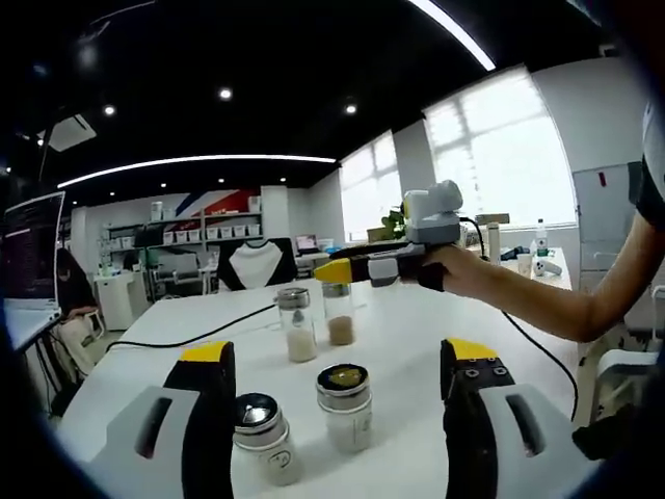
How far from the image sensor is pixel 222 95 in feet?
5.468

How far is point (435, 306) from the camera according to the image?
0.541m

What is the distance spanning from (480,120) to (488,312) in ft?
8.178

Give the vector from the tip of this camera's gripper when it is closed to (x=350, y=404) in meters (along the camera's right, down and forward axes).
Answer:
(0.011, 0.071, 0.012)

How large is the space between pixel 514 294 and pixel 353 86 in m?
3.102

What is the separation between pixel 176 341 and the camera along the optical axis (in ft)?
1.239

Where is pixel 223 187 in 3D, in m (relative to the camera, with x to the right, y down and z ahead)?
(-2.834, -1.454, 4.698)

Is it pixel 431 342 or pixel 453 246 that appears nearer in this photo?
pixel 453 246

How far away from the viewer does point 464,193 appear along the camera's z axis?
2234mm

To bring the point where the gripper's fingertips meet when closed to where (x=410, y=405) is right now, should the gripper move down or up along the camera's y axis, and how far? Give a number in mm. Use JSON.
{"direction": "down", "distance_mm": 138}

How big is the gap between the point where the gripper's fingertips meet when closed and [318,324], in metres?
0.418

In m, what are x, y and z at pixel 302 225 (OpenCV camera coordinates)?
(-0.940, -0.563, 5.572)

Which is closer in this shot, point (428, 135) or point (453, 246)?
point (453, 246)

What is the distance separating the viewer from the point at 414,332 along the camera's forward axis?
1.337 feet

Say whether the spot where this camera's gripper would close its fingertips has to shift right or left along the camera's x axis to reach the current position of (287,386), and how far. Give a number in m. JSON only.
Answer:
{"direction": "left", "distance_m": 0.073}

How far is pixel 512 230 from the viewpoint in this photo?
1.699 metres

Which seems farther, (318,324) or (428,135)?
(428,135)

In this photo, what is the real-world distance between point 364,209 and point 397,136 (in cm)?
148.6

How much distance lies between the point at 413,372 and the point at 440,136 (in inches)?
114.97

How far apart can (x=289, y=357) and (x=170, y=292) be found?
180.61 inches

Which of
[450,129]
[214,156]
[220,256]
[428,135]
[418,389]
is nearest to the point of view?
[418,389]

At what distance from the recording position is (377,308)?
0.600m

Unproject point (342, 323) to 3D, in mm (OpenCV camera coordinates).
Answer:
(6, 144, 391)

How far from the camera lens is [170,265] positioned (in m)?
3.660

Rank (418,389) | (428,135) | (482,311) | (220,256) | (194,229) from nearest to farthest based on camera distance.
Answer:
(418,389) < (482,311) < (220,256) < (428,135) < (194,229)

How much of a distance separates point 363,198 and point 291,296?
3.810m

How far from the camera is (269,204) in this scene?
515.1 centimetres
